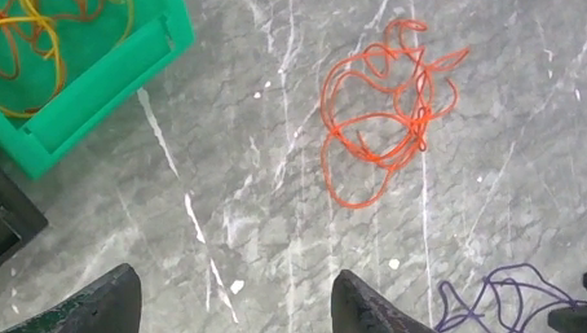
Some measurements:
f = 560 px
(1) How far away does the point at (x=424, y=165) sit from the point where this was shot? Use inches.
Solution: 16.0
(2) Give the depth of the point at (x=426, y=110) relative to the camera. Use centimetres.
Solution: 41.2
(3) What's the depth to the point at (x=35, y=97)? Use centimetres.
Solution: 30.2
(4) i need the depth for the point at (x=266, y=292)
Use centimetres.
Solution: 34.2
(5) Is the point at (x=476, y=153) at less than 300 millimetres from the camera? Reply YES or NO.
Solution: NO.
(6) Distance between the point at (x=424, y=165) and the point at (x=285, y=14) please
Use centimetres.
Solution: 14.3
